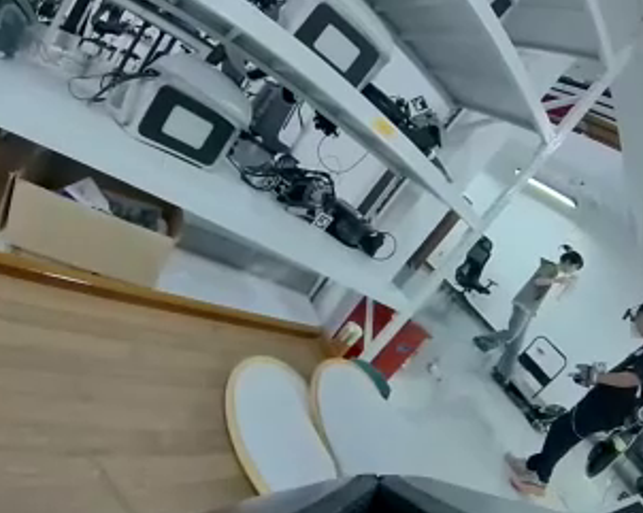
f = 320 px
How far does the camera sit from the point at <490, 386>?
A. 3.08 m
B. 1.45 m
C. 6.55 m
A.

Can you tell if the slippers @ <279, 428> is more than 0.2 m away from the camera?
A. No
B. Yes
B.

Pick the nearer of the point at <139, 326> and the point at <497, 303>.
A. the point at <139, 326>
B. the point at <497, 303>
A.

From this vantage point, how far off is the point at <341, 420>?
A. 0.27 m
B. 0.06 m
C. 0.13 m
A.

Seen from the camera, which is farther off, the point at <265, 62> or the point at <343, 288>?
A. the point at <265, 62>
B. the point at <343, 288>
B.

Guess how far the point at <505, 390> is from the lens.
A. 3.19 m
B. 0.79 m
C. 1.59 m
A.

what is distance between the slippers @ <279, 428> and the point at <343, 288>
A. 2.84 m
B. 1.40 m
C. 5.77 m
B.

